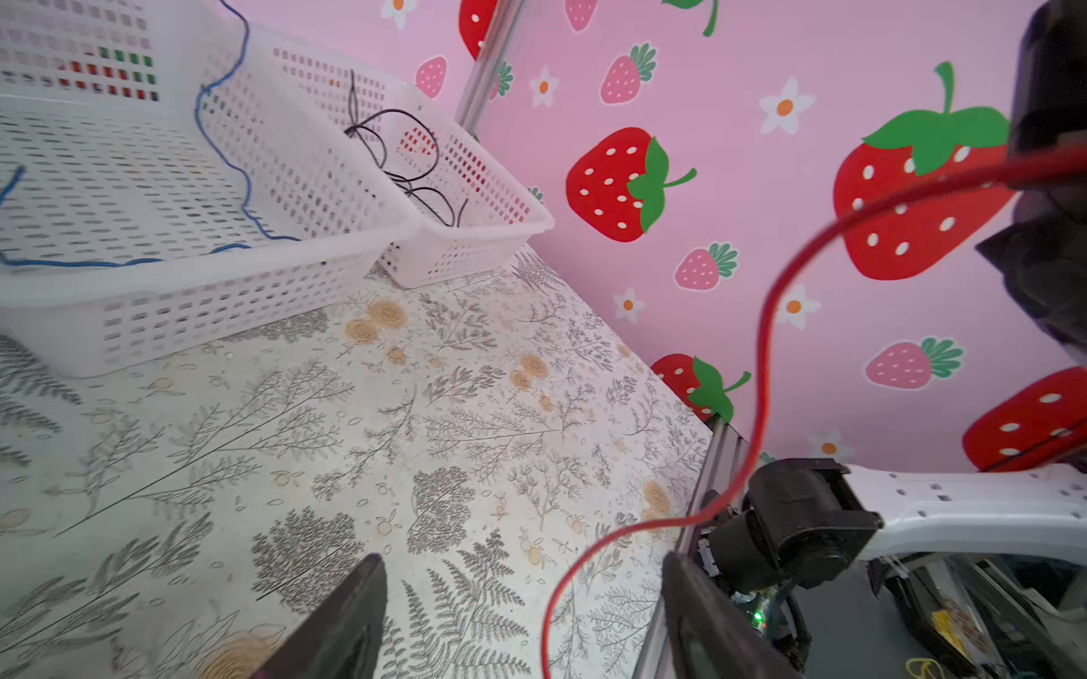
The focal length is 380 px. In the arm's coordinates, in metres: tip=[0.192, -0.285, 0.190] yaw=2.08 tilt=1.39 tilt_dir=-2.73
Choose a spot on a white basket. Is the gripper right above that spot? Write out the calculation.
White basket: pixel (126, 189)
Spot straight below the gripper: below the image
Offset right in the image ≈ -0.293 m
Offset up in the image ≈ 0.293 m
Image right, in the arm's axes = (cos(yaw), sin(yaw)) = (cos(2.08), sin(2.08)) = (-0.487, 0.873)
Image up, in the arm's axes = (-sin(yaw), cos(yaw)) = (-0.873, -0.487)
Move = offset right × image right + offset up × image up = -0.293 × (-0.487, 0.873) + 0.293 × (-0.873, -0.487) = (-0.113, -0.398) m
Target = tip + move = (0.192, -0.285) + (-0.113, -0.398) = (0.079, -0.683) m
Distance to move = √((-0.113)² + (-0.398)²) = 0.414 m
Lined up (within 0.02 m)? 0.414 ≥ 0.02, so no
